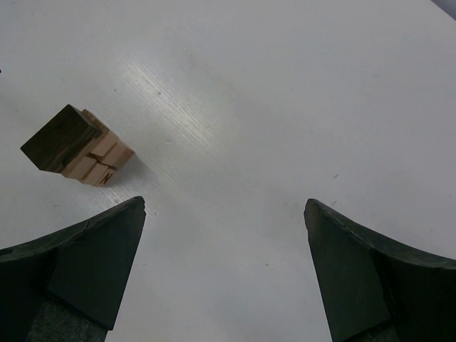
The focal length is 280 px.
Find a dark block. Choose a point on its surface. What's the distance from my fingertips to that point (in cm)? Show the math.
Where the fingertips would meet: at (223, 204), depth: about 14.9 cm
Dark block: at (59, 142), depth: about 25.1 cm
Ahead = object depth - fingertip depth = 25.1 - 14.9 = 10.2 cm
Right of the fingertips: about -15.3 cm
Down from the fingertips: about -4.3 cm
Distance = sqrt(ahead^2 + right^2 + down^2) = sqrt(10.2^2 + (-15.3)^2 + (-4.3)^2) = 18.9 cm
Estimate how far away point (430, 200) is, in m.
0.38
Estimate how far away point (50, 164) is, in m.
0.25
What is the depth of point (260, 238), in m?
0.37
